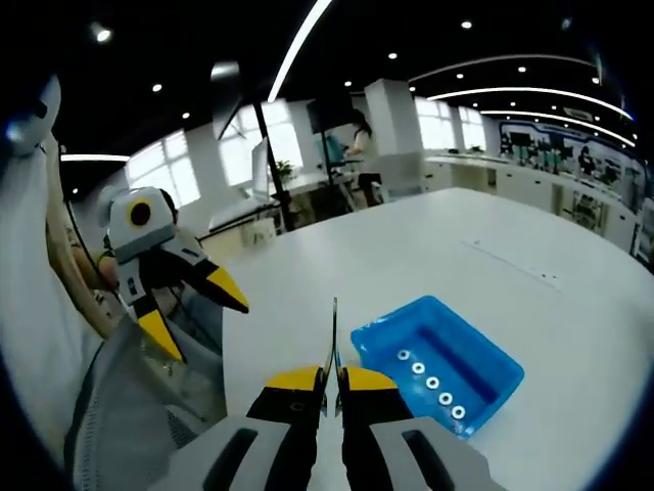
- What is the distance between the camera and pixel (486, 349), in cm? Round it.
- approximately 17 cm
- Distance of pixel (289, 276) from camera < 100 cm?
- yep
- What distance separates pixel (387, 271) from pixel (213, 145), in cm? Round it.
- approximately 435 cm
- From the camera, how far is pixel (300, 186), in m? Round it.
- approximately 2.03 m
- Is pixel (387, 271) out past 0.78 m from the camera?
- nope
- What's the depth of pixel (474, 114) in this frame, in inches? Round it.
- approximately 165 in
